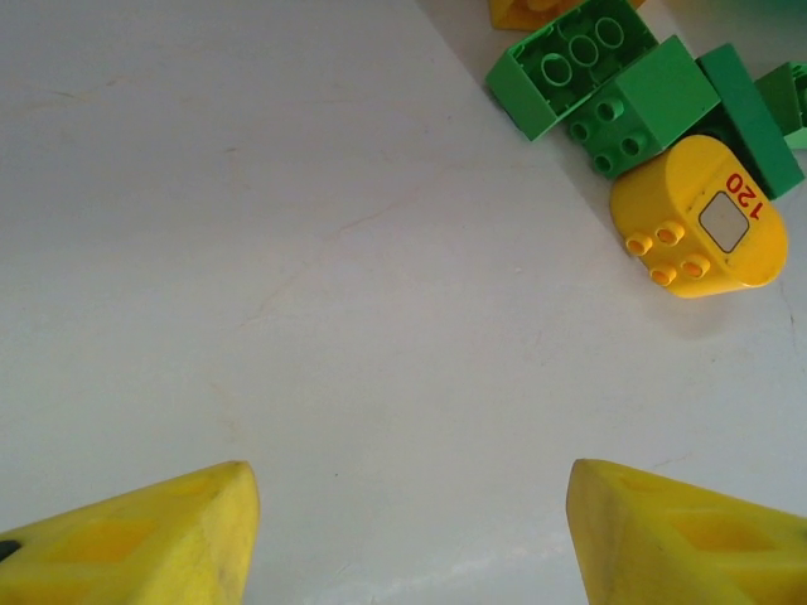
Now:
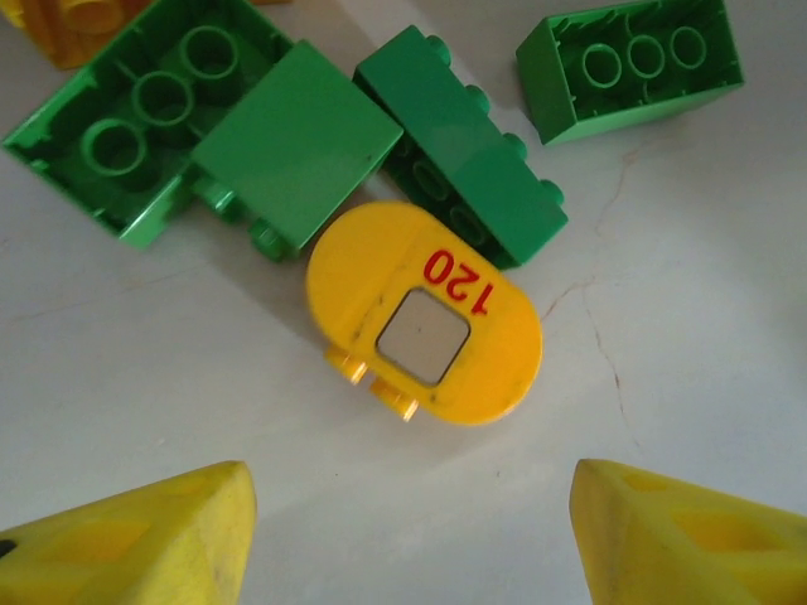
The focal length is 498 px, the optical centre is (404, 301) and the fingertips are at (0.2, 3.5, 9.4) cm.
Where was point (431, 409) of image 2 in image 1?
[725, 267]
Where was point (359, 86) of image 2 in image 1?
[700, 67]
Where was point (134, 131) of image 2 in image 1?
[567, 63]
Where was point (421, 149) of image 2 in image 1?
[726, 113]
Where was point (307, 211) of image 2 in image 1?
[669, 128]
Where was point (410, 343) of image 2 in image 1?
[716, 223]
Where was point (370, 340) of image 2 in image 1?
[696, 214]
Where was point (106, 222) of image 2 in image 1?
[552, 108]
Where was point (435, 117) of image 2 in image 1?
[737, 95]
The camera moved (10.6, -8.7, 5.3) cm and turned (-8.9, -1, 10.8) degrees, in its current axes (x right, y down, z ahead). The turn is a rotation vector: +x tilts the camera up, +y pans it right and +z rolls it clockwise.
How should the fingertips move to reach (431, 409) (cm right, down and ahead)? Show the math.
Match in image 1: (725, 267)
Lens distortion: small
Corrected for the turn = (725, 267) rotated by (8.9, 1, -10.8) degrees = (728, 123)
Parallax in x = 728 − 431 = 297 px
Pixels from centre = 728 − 404 = 324 px
Depth = (focal length × move right − pixels from centre × move ahead) ÷ parallax = (498 × 10.6 − 324 × 5.3) ÷ 297 = (5278.8 − 1717.2) ÷ 297 = 3561.6 ÷ 297 = 12.0 cm
Right of the camera = (x − centre x) × depth ÷ focal length = (431 − 404) × 12.0 ÷ 498 = 0.7 cm
Down from the camera = (y − centre y) × depth ÷ focal length = (409 − 301) × 12.0 ÷ 498 = 2.6 cm
From the fingertips = (right, down, depth) − fingertips = (0.7, 2.6, 12.0) − (0.2, 3.5, 9.4) = (0.5, -0.9, 2.6) cm
Between the fingers? no
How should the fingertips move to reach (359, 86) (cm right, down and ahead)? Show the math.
Match in image 1: (700, 67)
Lens distortion: small
Corrected for the turn = (700, 67) rotated by (8.9, 1, -10.8) degrees = (680, -99)
Parallax in x = 680 − 359 = 321 px
Pixels from centre = 680 − 404 = 276 px
Depth = (focal length × move right − pixels from centre × move ahead) ÷ parallax = (498 × 10.6 − 276 × 5.3) ÷ 321 = (5278.8 − 1462.8) ÷ 321 = 3816 ÷ 321 = 11.9 cm
Right of the camera = (x − centre x) × depth ÷ focal length = (359 − 404) × 11.9 ÷ 498 = -1.1 cm
Down from the camera = (y − centre y) × depth ÷ focal length = (86 − 301) × 11.9 ÷ 498 = -5.1 cm
From the fingertips = (right, down, depth) − fingertips = (-1.1, -5.1, 11.9) − (0.2, 3.5, 9.4) = (-1.3, -8.6, 2.5) cm
Between the fingers? no
